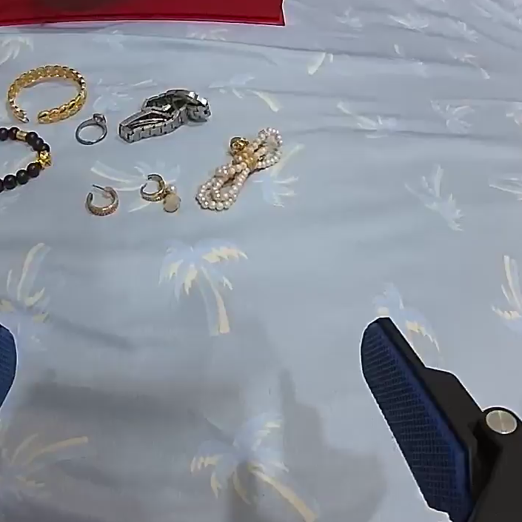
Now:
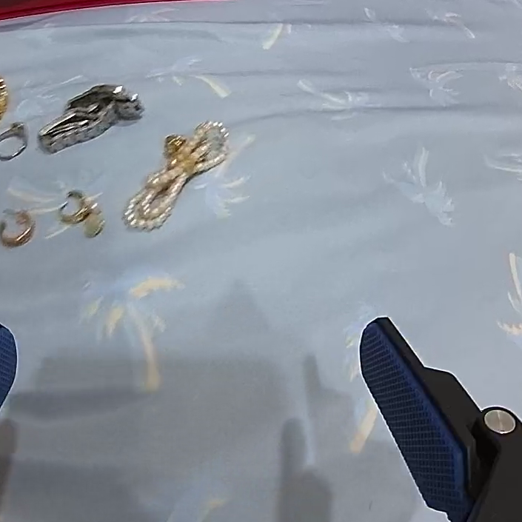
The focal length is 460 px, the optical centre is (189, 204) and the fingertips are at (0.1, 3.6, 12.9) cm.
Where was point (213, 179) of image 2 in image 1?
[269, 176]
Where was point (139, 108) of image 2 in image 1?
[207, 112]
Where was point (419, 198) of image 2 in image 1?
[434, 206]
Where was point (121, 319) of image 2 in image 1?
[196, 279]
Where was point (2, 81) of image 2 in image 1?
[81, 77]
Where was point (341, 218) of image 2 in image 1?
[372, 216]
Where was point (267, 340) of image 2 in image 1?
[314, 304]
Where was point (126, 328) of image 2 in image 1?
[200, 286]
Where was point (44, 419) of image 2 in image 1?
[129, 356]
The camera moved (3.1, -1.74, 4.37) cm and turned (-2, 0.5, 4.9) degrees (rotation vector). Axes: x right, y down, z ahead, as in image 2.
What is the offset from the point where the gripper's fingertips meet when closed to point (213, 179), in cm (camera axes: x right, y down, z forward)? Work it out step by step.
In image 1: (269, 176)
Lens distortion: small
With the camera's turn undone = (269, 176) rotated by (2, -0.5, -4.9) degrees = (262, 153)
Parallax in x = 262 - 213 = 49 px
Pixels from centre = 262 - 189 = 73 px
Depth = (focal length * move right - pixels from centre * move ahead) / parallax = (460 * 3.1 - 73 * 4.37) / 49 = (1426 - 319.01) / 49 = 1106.99 / 49 = 22.6 cm
Right of the camera = (x - centre x) * depth / focal length = (213 - 189) * 22.6 / 460 = 1.2 cm
Down from the camera = (y - centre y) * depth / focal length = (179 - 204) * 22.6 / 460 = -1.2 cm
Offset = (right, down, depth) - fingertips = (1.2, -1.2, 22.6) - (0.1, 3.6, 12.9) = (1.1, -4.8, 9.7) cm
Between the fingers? no
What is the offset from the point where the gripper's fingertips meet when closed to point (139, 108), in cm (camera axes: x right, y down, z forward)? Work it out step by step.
In image 1: (207, 112)
Lens distortion: small
With the camera's turn undone = (207, 112) rotated by (2, -0.5, -4.9) degrees = (194, 94)
Parallax in x = 194 - 139 = 55 px
Pixels from centre = 194 - 189 = 5 px
Depth = (focal length * move right - pixels from centre * move ahead) / parallax = (460 * 3.1 - 5 * 4.37) / 55 = (1426 - 21.85) / 55 = 1404.15 / 55 = 25.5 cm
Right of the camera: about -2.8 cm
Down from the camera: about -5.5 cm
Offset = (right, down, depth) - fingertips = (-2.8, -5.5, 25.5) - (0.1, 3.6, 12.9) = (-2.9, -9.1, 12.6) cm
Between the fingers? no
